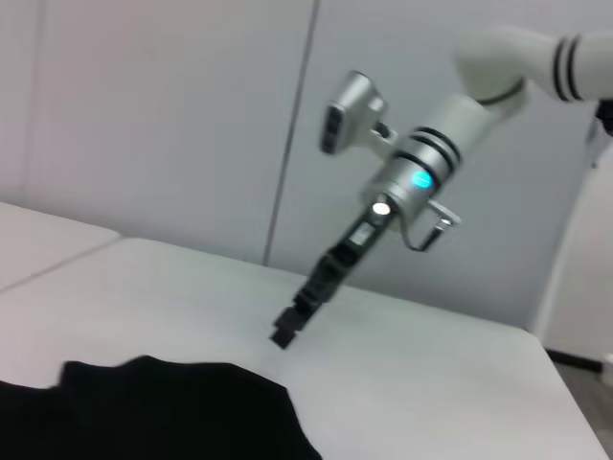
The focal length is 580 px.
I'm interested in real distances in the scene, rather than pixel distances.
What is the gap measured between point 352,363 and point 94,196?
0.472 metres

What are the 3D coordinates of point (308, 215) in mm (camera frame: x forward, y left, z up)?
(802, -12, 24)

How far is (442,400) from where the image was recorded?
1.744 feet

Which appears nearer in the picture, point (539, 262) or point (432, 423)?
point (432, 423)

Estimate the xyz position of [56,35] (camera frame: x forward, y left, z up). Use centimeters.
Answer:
(78.6, 32.4, 26.3)

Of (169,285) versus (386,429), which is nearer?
(386,429)

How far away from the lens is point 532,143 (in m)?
0.739

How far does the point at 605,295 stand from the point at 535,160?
1.994 meters

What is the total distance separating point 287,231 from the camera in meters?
0.812

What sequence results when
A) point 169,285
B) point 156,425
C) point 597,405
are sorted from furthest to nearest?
point 597,405 > point 169,285 > point 156,425

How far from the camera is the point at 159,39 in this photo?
2.530 ft

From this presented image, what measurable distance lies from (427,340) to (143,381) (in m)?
0.336

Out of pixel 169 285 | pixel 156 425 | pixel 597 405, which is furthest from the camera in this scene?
pixel 597 405

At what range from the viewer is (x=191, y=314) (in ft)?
1.981

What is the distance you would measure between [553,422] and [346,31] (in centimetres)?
50.1

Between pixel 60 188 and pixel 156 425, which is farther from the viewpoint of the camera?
pixel 60 188

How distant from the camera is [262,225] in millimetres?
814

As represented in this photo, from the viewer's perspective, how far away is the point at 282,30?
747 mm

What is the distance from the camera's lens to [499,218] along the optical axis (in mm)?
766

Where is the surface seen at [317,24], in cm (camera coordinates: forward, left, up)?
(73.9, -2.2, 26.3)

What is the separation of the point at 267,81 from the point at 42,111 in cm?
31.9

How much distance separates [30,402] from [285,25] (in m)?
0.535

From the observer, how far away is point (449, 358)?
62.5 centimetres
